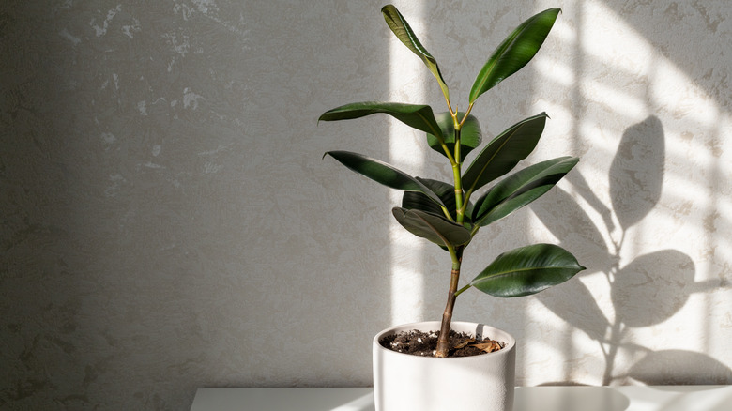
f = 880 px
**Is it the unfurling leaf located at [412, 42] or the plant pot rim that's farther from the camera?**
the plant pot rim

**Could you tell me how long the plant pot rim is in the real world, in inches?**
6.3 in

